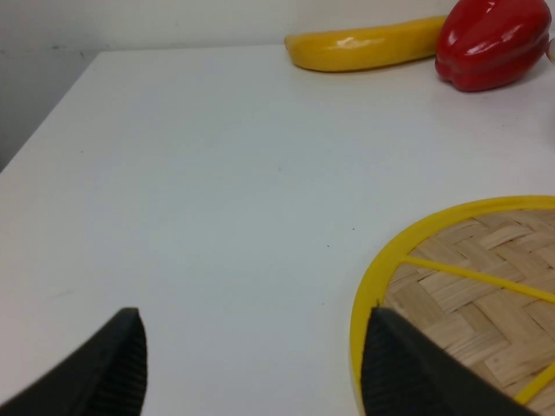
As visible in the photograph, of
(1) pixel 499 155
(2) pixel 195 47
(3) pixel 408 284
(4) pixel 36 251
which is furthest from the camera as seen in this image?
(2) pixel 195 47

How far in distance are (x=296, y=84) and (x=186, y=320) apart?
27.5cm

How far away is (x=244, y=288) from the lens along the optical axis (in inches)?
11.85

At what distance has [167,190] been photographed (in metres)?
0.375

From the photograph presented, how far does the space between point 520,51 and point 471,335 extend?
27.5cm

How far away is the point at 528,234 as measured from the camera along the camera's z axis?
0.982 feet

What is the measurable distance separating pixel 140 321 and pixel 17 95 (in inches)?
24.49

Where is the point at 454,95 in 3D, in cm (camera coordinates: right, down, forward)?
(14.7, -9.4, 45.0)

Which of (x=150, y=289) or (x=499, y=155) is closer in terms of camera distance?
(x=150, y=289)

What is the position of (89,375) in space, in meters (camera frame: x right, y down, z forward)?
(-0.031, 0.027, 0.084)

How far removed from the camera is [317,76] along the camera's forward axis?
0.495m

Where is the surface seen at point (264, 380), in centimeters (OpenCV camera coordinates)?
(-0.6, 8.5, 25.6)

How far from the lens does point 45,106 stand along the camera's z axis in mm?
642

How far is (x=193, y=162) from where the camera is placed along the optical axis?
39.9 cm

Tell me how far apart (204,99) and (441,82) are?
210 mm

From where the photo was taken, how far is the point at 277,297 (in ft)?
0.967

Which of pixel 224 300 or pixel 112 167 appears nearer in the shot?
pixel 224 300

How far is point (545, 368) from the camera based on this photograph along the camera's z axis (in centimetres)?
23.2

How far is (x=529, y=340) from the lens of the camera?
0.798ft

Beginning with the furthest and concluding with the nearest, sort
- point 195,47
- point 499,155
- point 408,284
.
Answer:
point 195,47
point 499,155
point 408,284

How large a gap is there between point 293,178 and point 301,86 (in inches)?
5.42

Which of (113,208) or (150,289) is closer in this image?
(150,289)

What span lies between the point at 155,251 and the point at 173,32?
32.1cm
